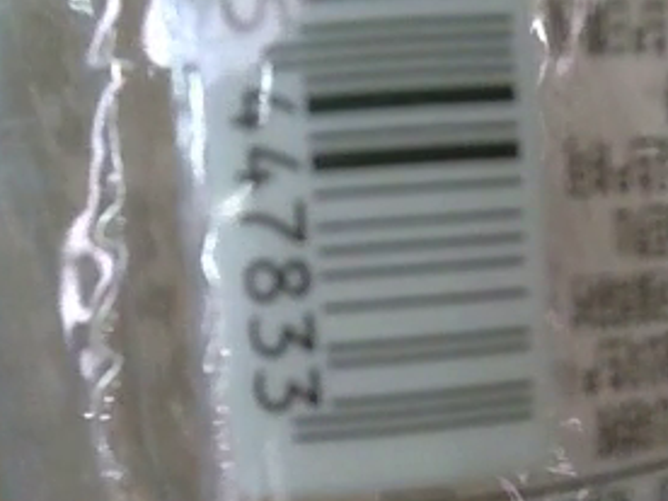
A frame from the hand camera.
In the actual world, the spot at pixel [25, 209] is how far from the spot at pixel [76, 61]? 1.0 cm
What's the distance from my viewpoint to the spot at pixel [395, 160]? 5.4 cm
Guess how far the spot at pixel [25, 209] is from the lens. 6.5 cm
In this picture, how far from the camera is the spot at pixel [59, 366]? 6.4 cm
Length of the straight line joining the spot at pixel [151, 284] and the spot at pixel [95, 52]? 1.5 cm
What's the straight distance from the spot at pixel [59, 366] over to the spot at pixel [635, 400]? 3.8 cm
